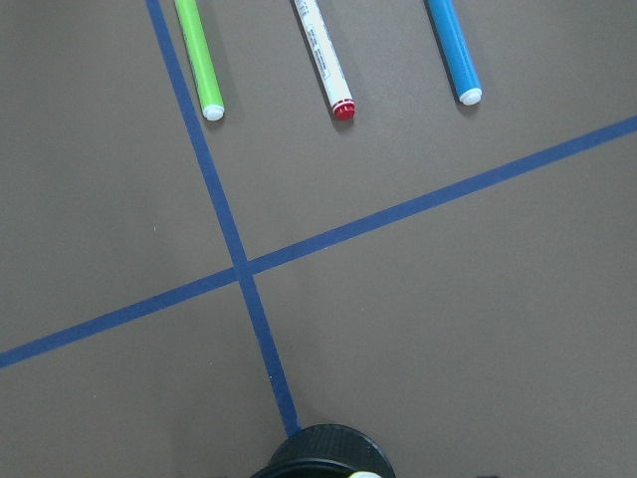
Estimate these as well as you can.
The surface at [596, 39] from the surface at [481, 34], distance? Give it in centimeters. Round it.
8 centimeters.
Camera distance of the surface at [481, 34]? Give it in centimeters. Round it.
33 centimeters.
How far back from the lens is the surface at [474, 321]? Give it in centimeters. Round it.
29 centimeters.
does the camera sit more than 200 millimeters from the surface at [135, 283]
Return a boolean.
True
